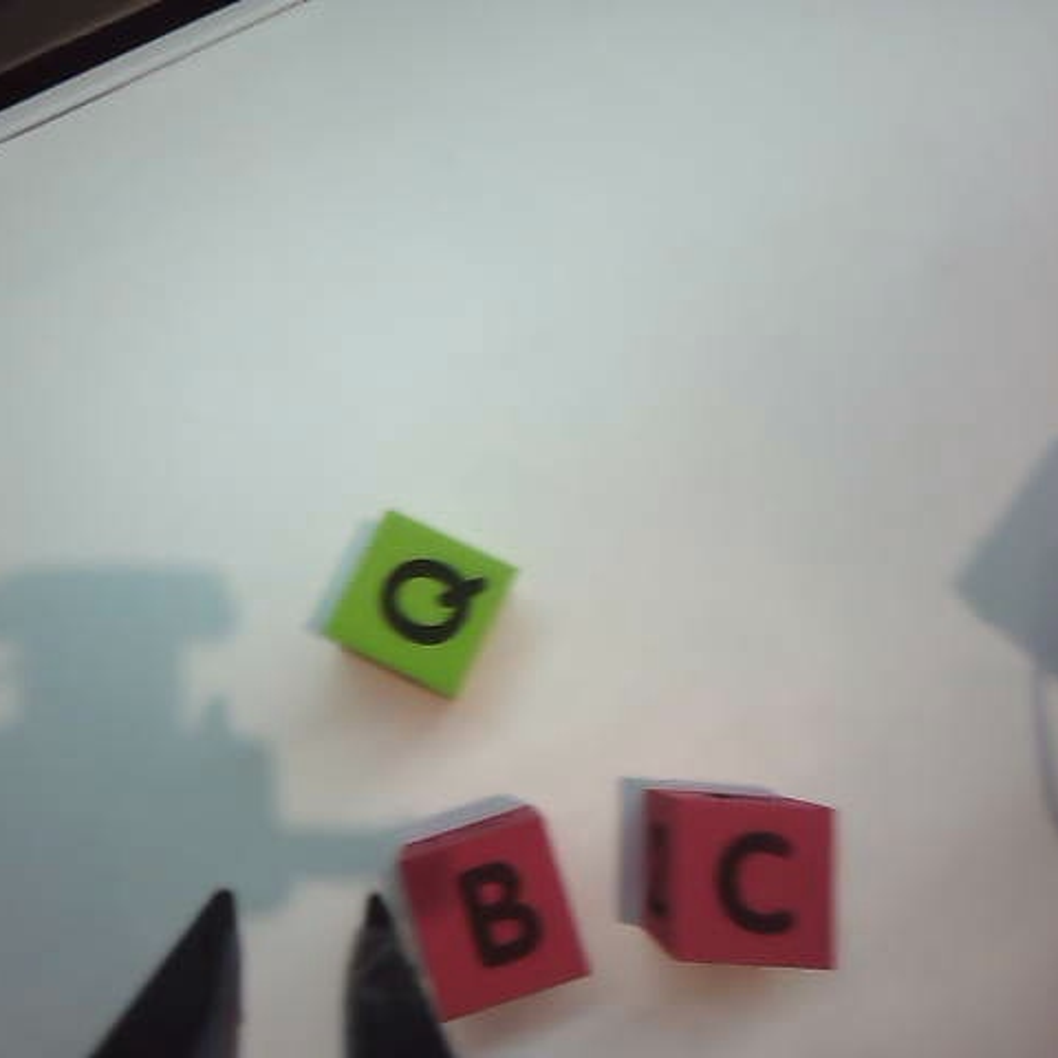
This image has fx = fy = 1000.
Width of the lime-green block at <424, 596> please.
A: 3 centimeters B: 2 centimeters C: 5 centimeters
Answer: C
Measure the straight-line distance from the lime-green block at <424, 596> to the red block at <481, 882>.
A: 10 centimeters B: 21 centimeters
Answer: A
What distance separates the lime-green block at <424, 596> from the camera?
A: 23 centimeters B: 35 centimeters
Answer: B
Let me know whether the red block at <481, 882> exceeds 9.1 centimeters in width.
A: Yes B: No
Answer: B
camera to the red block at <481, 882> distance pls
A: 16 centimeters B: 142 centimeters C: 33 centimeters D: 68 centimeters
Answer: C
